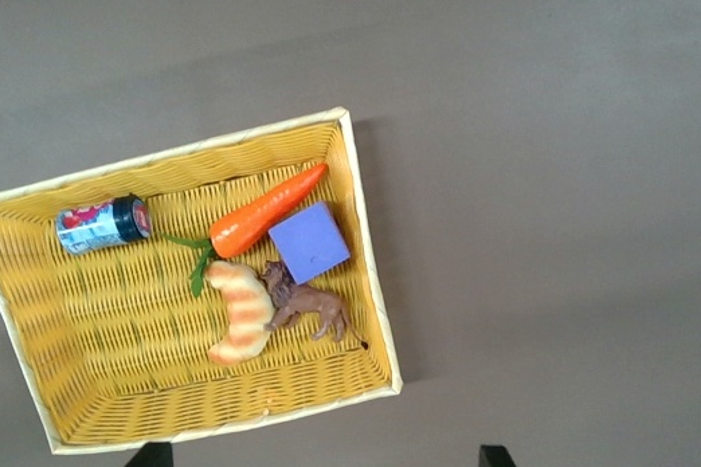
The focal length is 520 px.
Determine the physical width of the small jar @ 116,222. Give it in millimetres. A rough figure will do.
Just about 41 mm.
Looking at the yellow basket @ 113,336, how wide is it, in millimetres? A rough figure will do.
Somewhere near 383 mm.
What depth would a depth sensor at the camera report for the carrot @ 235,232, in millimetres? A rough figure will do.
I'd say 530 mm.
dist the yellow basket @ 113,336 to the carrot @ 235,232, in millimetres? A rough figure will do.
Roughly 201 mm in a straight line.
